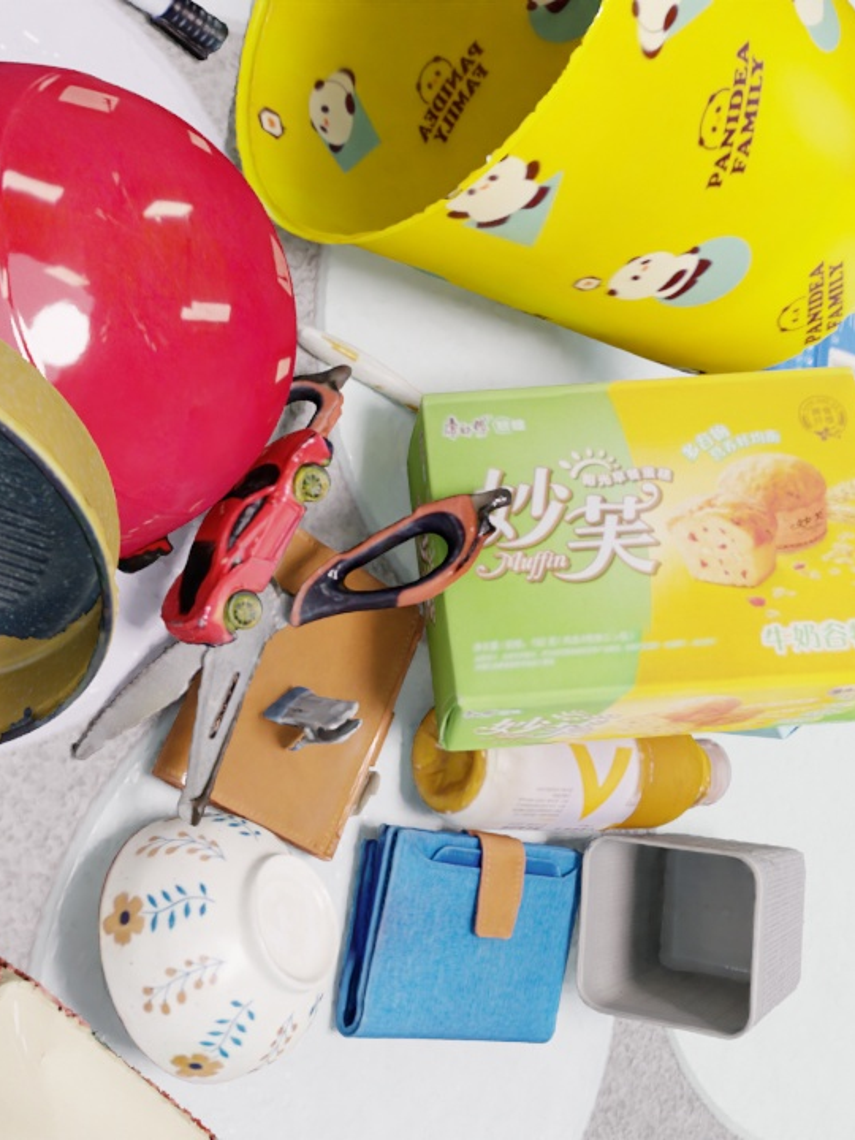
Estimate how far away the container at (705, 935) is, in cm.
76.1
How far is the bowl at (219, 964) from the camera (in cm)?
61.1
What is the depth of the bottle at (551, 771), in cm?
74.6
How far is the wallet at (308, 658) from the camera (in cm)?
67.4
